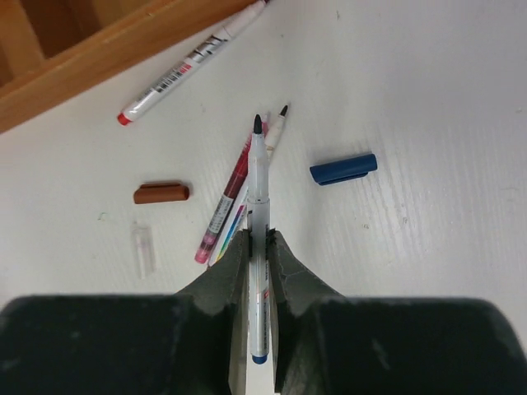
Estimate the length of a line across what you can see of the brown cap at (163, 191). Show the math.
Actual size ≈ 4.3 cm
Edges: (134, 194), (189, 189)
Size in the image = √((189 - 134)² + (194 - 189)²) = 55 px
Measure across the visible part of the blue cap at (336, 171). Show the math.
Actual size ≈ 4.0 cm
Edges: (313, 177), (376, 163)
Size in the image = √((376 - 313)² + (177 - 163)²) = 65 px
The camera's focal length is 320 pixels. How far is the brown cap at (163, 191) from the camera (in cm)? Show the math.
Depth = focal length · actual size / size in the image = 320 · 4.3 / 55 = 25.0 cm
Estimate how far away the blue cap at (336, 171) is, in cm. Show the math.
Depth = focal length · actual size / size in the image = 320 · 4.0 / 65 = 19.7 cm
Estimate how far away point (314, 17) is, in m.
0.197
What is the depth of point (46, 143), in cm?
25.6
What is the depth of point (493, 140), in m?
0.192
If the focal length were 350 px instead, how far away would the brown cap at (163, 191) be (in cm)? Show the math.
Depth = focal length · actual size / size in the image = 350 · 4.3 / 55 = 27.4 cm
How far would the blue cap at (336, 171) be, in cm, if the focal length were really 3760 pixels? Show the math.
Depth = focal length · actual size / size in the image = 3760 · 4.0 / 65 = 231.4 cm
